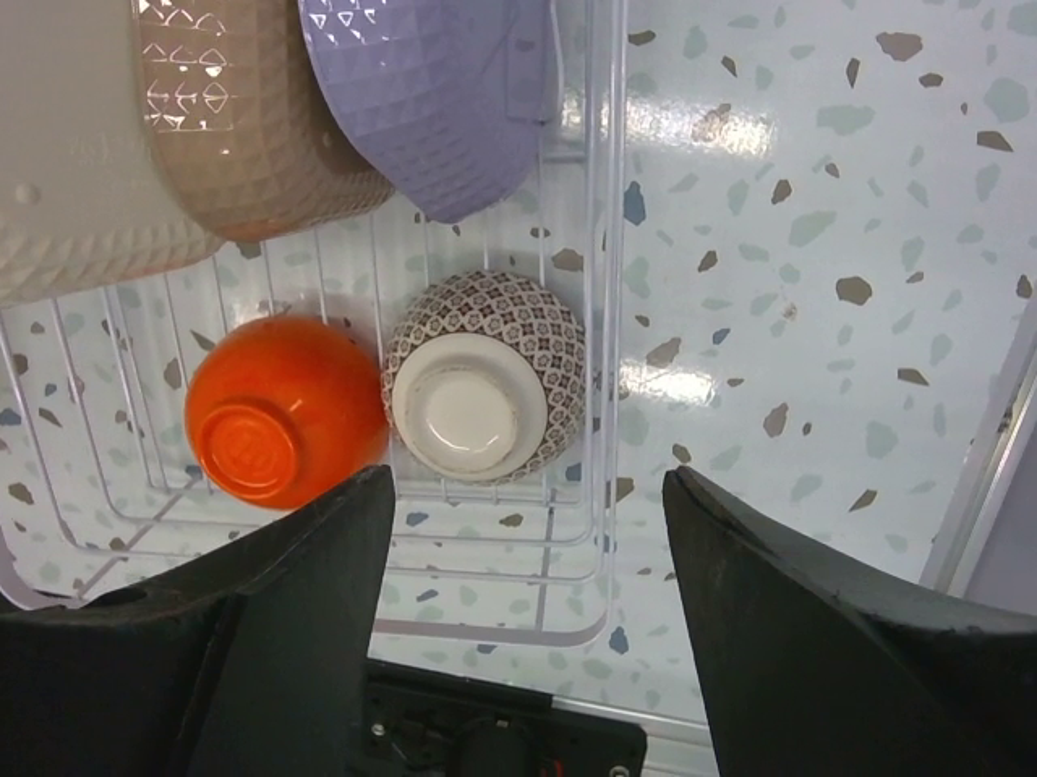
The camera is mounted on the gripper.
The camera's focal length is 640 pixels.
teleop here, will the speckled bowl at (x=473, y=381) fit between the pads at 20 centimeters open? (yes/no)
yes
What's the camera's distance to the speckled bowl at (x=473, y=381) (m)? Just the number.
0.286
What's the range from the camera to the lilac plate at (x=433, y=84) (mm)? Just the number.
192
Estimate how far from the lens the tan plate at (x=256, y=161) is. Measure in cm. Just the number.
19.5
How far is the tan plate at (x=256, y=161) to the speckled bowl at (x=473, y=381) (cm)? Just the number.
12.7
